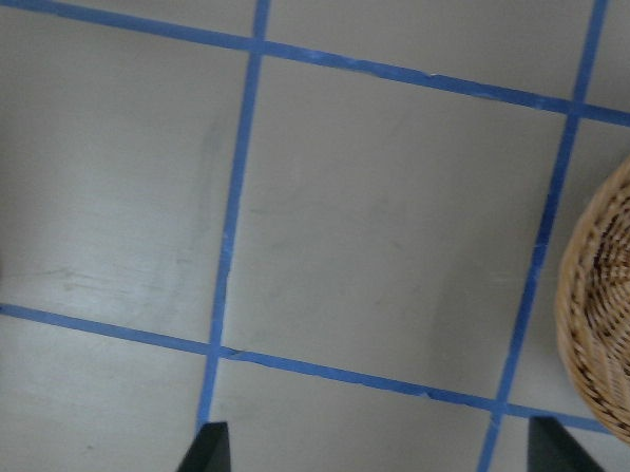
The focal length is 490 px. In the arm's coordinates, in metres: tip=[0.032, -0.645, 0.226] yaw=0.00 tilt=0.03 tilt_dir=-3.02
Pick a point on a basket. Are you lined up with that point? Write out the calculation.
Basket: pixel (615, 298)
Spot straight below the gripper: (365, 294)
Offset right in the image ≈ 0.187 m
Offset up in the image ≈ -0.004 m
Image right, in the arm's axes = (cos(yaw), sin(yaw)) = (cos(0.00), sin(0.00)) = (1.000, 0.000)
Image up, in the arm's axes = (-sin(yaw), cos(yaw)) = (0.000, 1.000)
Move = offset right × image right + offset up × image up = 0.187 × (1.000, 0.000) + (-0.004) × (0.000, 1.000) = (0.187, -0.004) m
New position = tip + move = (0.032, -0.645) + (0.187, -0.004) = (0.219, -0.649) m
Length of the move = √(0.187² + (-0.004)²) = 0.187 m
Lined up (within 0.02 m)? 0.187 ≥ 0.02, so no
